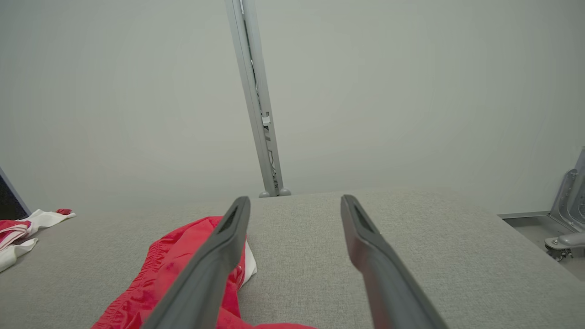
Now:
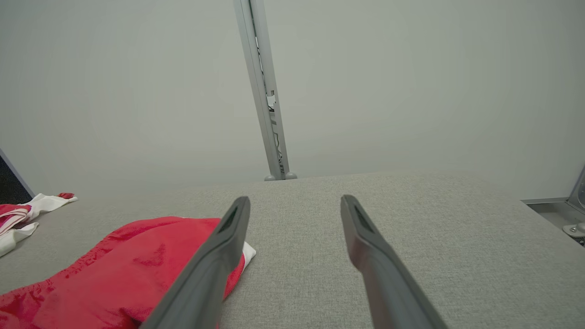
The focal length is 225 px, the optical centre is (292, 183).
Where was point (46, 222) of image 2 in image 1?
[46, 237]
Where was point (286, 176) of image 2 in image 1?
[280, 192]
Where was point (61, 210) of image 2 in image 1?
[59, 226]
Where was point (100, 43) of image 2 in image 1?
[104, 65]
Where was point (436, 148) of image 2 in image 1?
[422, 165]
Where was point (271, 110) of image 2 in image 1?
[265, 127]
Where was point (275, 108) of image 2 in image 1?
[269, 125]
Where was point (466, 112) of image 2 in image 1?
[449, 132]
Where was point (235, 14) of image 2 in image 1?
[232, 42]
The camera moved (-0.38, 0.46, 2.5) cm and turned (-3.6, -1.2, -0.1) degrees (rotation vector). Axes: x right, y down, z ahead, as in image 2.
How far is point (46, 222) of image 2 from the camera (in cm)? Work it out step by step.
In image 1: (46, 237)
Lens distortion: too large to triangulate
Estimated depth ~ 41.6 cm
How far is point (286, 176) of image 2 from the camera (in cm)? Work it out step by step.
In image 1: (280, 192)
Lens distortion: small
With the camera's turn undone = (280, 192) rotated by (3.6, 1.2, 0.1) degrees = (285, 178)
Disparity in y = 178 - 176 = 2 px, too small to triangulate
Estimated depth ~ 74.7 cm
